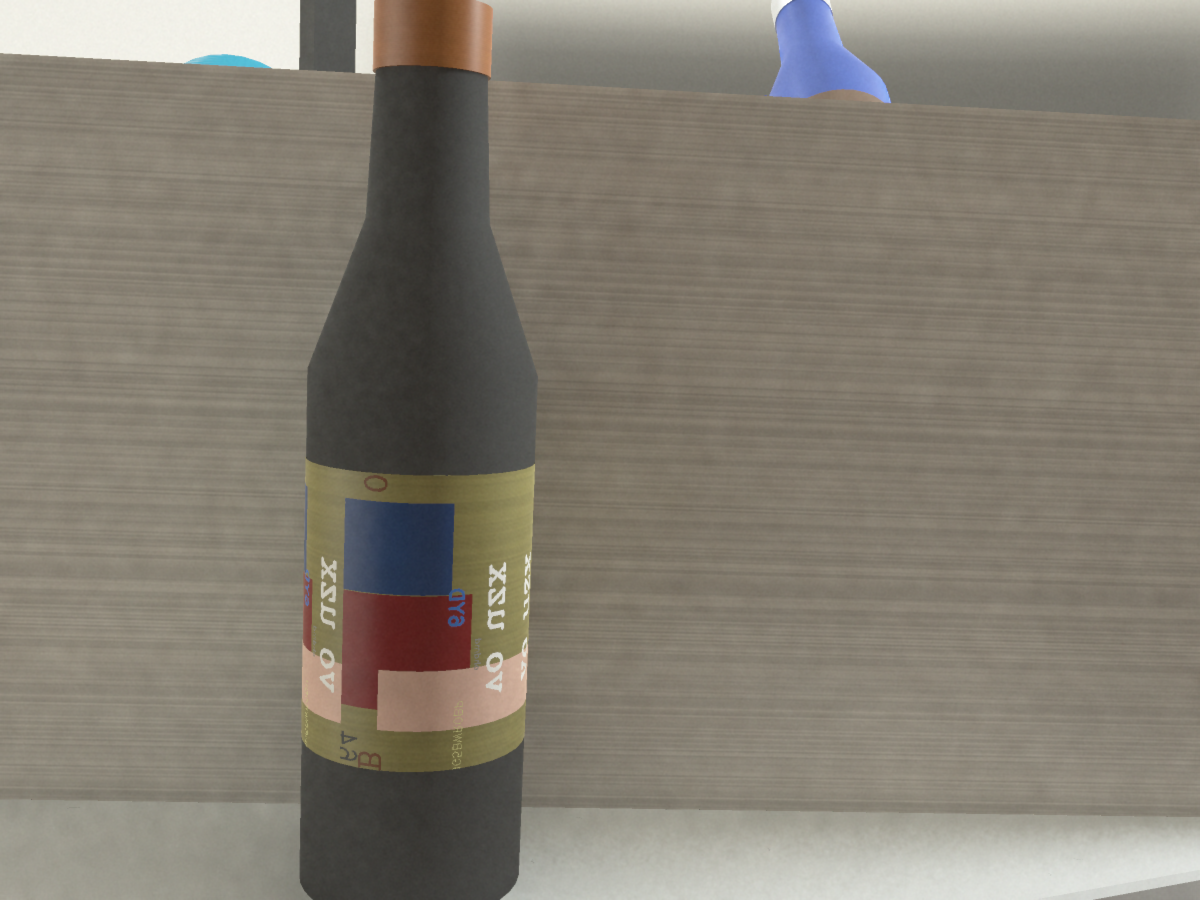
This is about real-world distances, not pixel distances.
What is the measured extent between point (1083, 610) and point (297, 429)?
25.0cm

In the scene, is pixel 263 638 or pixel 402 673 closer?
pixel 402 673

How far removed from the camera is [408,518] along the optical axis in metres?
0.32

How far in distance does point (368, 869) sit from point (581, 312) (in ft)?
0.55

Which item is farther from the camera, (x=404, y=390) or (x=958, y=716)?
(x=958, y=716)

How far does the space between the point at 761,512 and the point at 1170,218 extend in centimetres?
15.3

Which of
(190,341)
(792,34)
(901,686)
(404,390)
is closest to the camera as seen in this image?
(404,390)

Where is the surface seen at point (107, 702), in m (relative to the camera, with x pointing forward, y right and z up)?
(0.394, -0.149, -0.076)

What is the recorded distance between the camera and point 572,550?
0.40 meters

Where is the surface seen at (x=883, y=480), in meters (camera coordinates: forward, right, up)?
(0.401, 0.087, -0.009)

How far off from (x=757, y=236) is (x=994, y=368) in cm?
8.4

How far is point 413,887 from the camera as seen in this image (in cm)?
33.0

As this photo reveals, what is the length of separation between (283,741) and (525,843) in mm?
81

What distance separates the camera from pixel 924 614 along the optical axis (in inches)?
16.06

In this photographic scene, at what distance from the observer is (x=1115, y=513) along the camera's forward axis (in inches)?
16.06

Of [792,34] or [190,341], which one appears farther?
[792,34]

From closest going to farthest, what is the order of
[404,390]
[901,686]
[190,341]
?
[404,390], [190,341], [901,686]

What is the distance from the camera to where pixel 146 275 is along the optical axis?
0.38 meters

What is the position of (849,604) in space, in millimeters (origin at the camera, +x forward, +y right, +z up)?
(406, 78, -48)

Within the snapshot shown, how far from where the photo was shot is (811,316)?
0.39m

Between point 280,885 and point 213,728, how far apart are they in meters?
0.07

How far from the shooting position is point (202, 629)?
1.289 ft

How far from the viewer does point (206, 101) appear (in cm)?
37.3
